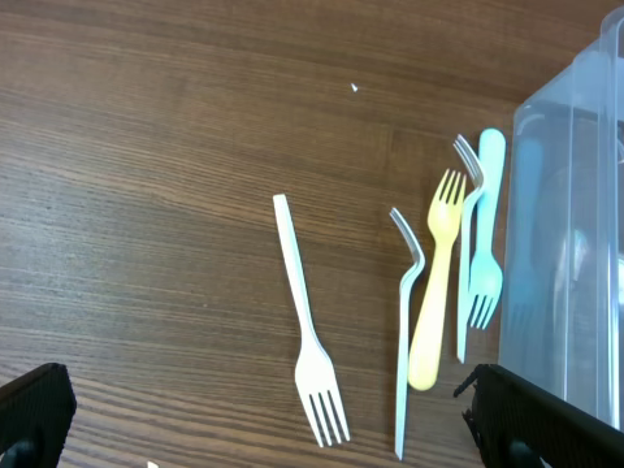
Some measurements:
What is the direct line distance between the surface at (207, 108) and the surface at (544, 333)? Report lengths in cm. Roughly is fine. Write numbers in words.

Twenty-nine centimetres

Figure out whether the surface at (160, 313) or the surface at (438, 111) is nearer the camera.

The surface at (160, 313)

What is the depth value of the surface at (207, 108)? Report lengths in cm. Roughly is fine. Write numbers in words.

Thirty-one centimetres

